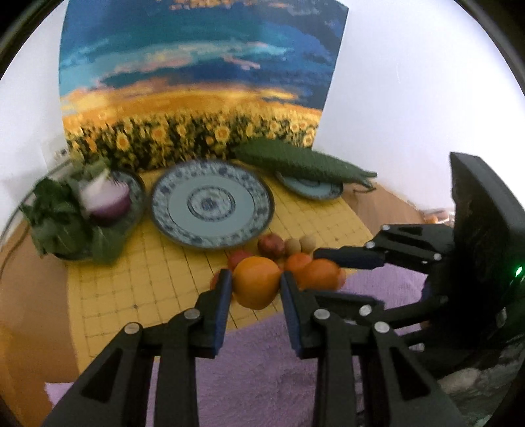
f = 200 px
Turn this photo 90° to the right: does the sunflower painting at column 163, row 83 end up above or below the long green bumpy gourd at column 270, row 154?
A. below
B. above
B. above
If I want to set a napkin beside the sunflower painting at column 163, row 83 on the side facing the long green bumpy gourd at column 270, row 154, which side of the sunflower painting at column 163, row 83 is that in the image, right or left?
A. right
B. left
A. right
